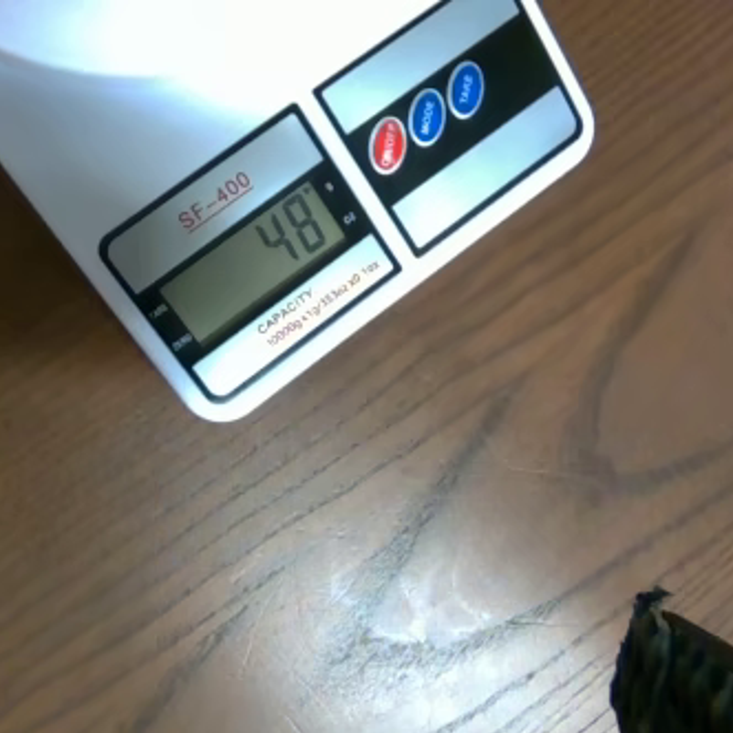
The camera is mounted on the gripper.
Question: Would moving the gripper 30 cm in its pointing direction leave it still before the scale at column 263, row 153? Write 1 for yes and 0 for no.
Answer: 0

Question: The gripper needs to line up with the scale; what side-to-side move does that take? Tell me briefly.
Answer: About 1.0 cm to the left, I think.

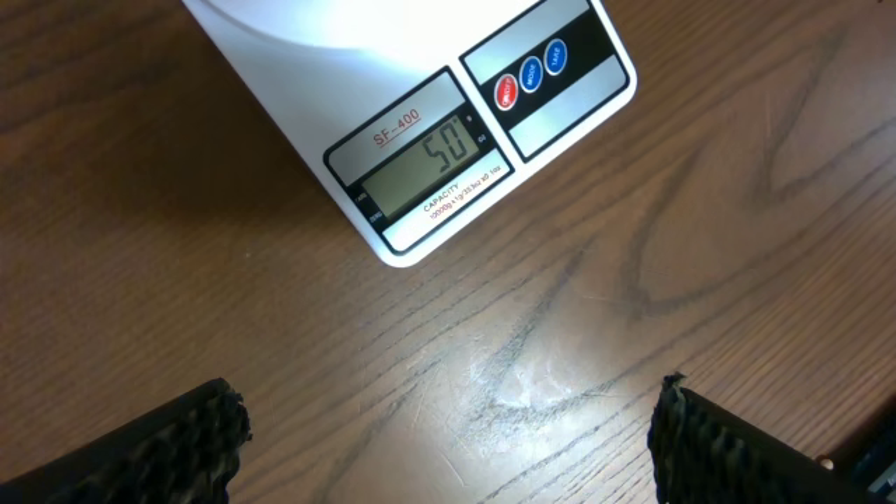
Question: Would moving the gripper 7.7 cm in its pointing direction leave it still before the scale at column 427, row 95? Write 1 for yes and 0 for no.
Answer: 1

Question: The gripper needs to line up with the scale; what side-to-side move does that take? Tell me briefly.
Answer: About 1.0 cm to the left, I think.

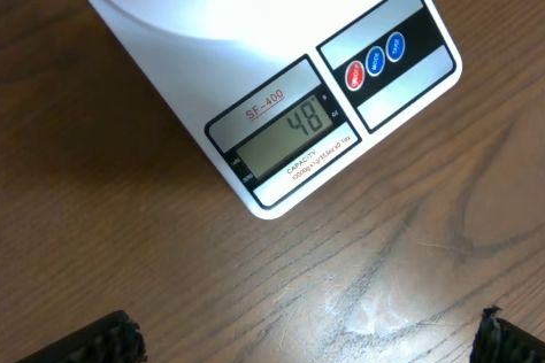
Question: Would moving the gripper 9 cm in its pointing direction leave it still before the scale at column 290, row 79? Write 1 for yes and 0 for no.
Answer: 1

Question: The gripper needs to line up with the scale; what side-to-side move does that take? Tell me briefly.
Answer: About 1.0 cm to the left, I think.

